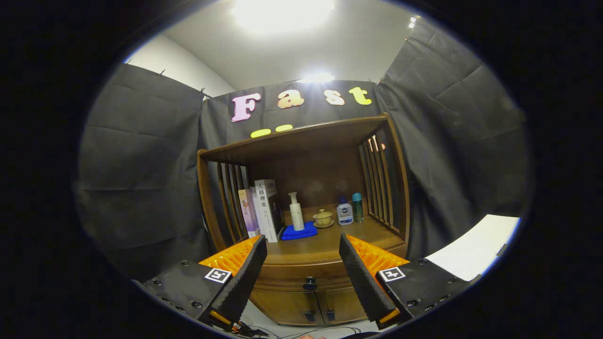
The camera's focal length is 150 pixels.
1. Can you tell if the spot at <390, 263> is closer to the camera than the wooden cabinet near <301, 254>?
yes
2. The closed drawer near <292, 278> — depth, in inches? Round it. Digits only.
13
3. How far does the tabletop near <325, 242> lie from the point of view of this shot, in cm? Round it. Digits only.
46
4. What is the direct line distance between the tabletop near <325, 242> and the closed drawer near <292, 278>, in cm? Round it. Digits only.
18
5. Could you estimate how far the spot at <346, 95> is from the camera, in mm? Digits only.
1452
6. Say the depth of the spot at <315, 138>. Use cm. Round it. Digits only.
45
